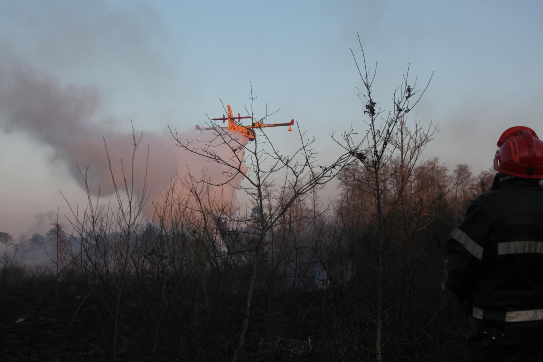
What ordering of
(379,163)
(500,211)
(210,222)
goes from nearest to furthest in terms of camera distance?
(500,211), (379,163), (210,222)

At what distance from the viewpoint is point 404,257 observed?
4293 millimetres

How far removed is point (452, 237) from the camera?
8.80 ft

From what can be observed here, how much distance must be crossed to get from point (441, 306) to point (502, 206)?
2.24 m

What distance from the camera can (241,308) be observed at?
5.53 metres

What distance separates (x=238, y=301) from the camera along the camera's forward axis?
5.34 meters

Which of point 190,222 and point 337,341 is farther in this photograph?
point 190,222

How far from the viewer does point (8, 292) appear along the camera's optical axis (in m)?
13.7

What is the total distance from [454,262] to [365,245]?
2.10 meters

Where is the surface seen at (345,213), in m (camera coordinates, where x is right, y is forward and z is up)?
(1.32, 7.27, -0.57)

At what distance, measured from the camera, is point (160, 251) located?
6.17m

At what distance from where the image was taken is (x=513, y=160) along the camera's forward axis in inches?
109

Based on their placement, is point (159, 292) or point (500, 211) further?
point (159, 292)

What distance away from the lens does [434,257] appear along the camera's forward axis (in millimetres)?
6387

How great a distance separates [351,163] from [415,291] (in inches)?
63.0

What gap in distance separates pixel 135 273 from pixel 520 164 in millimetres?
5069

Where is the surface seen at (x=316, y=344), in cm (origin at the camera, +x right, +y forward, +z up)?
(67, 609, -245)

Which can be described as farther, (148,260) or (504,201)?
(148,260)

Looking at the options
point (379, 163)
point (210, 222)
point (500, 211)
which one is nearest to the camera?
point (500, 211)

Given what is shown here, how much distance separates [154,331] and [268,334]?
60.7 inches

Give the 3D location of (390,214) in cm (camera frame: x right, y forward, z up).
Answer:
(149, 510, -42)

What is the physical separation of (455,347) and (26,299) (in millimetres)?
12026

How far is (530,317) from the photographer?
2.45 m
